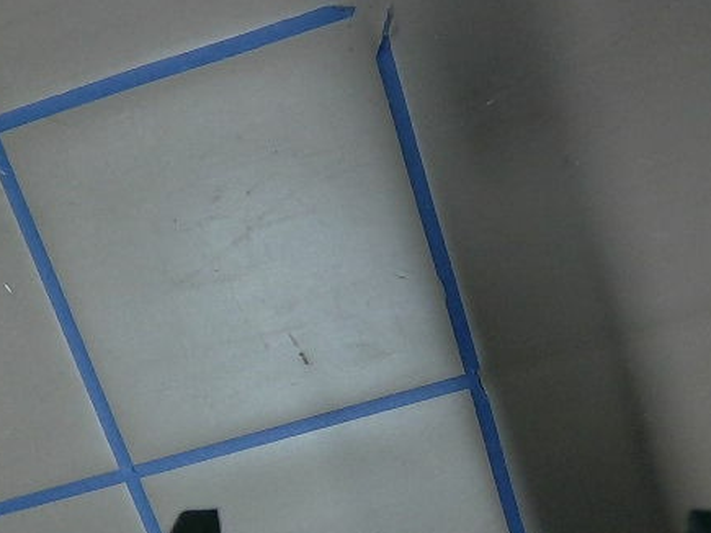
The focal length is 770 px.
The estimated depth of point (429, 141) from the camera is 0.458 metres.
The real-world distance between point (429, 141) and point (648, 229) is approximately 0.145 metres.
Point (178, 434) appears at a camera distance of 0.514 metres.
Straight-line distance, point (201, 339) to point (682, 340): 0.308 metres.
